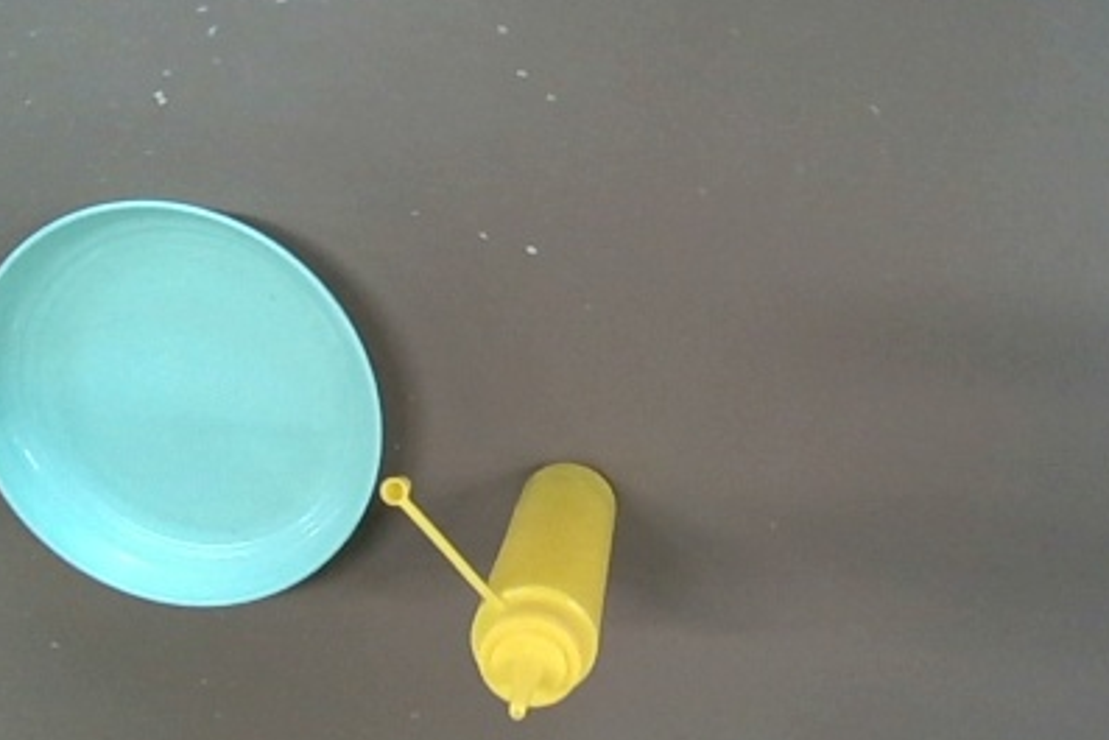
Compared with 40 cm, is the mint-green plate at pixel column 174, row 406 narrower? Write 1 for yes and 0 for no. 1
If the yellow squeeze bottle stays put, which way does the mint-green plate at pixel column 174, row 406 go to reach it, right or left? right
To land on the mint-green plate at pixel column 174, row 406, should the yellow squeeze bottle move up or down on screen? up
